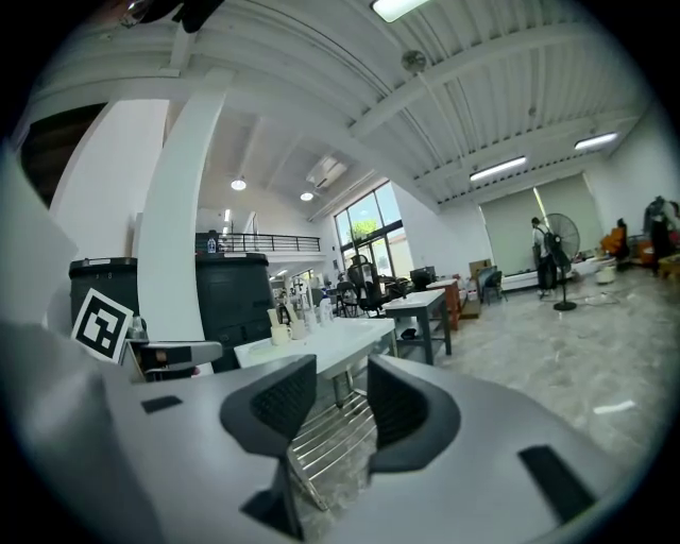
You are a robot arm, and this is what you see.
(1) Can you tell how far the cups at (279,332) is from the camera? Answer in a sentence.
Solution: It's 2.5 ft away.
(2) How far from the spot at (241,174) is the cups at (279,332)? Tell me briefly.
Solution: About 20.4 ft apart.
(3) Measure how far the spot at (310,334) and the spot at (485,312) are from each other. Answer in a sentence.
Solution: My estimate is 10.7 ft.
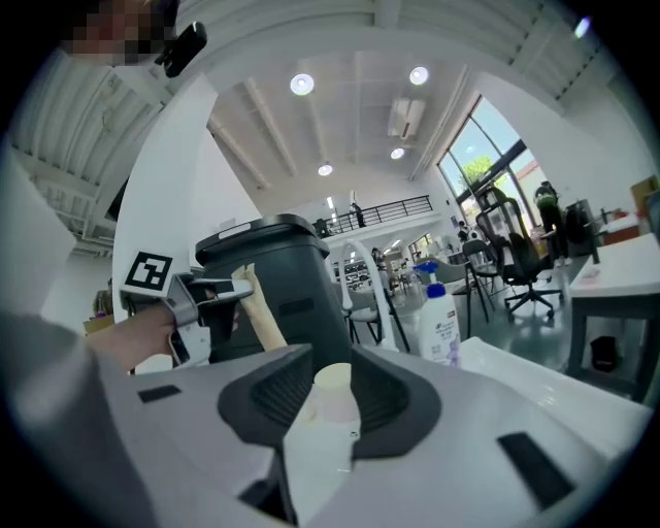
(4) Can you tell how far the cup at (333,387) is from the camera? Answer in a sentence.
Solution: It's 0.7 ft away.
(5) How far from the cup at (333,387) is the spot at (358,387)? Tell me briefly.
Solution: About 0.6 ft apart.
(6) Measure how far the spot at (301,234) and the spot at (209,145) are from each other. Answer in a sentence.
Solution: My estimate is 8.8 ft.
